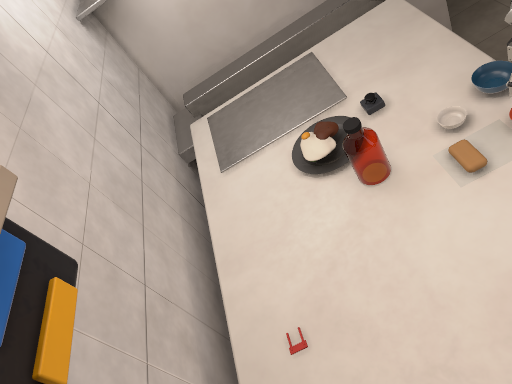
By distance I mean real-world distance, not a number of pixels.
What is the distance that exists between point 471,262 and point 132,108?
1837mm

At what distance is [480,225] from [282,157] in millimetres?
977

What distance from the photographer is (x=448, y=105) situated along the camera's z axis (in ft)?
5.797

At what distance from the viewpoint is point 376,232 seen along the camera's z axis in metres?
1.574

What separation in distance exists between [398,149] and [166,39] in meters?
1.761

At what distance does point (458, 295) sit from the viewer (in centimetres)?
129.8

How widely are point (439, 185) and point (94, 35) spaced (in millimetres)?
2014

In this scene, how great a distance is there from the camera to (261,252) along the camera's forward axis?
5.882 ft

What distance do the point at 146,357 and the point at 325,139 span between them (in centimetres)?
117.8

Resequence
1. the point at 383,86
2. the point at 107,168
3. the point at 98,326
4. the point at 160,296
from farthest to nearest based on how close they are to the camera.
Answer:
1. the point at 383,86
2. the point at 107,168
3. the point at 160,296
4. the point at 98,326

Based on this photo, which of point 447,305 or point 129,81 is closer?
point 447,305

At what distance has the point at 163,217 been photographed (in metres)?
1.951

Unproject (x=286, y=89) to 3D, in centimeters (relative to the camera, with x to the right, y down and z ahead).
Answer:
(17.7, -59.4, 241.1)

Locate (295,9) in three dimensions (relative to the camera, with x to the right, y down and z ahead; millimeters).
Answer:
(267, -1232, 2808)

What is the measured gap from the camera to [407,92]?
1933 millimetres

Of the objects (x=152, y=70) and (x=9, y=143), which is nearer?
(x=9, y=143)

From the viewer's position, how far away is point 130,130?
2138mm

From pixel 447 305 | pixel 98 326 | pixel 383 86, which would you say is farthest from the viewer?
pixel 383 86

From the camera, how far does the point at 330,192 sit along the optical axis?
1.802 meters

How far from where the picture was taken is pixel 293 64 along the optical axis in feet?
8.310

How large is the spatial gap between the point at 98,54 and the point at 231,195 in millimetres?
1087

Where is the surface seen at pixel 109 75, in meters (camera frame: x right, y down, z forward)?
(-0.801, -0.637, 2.273)
